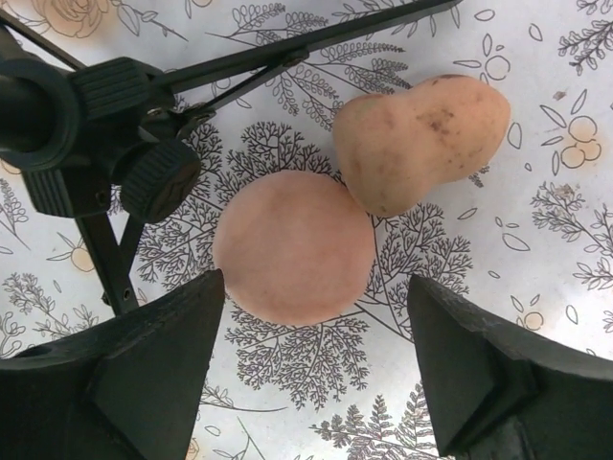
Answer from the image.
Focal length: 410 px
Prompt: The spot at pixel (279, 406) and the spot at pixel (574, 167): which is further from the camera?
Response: The spot at pixel (279, 406).

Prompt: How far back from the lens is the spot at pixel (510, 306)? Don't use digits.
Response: Fifteen centimetres.

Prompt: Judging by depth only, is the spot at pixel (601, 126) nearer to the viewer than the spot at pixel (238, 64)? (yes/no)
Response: No.

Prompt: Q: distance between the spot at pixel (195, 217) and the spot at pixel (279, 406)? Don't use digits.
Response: Nine centimetres.

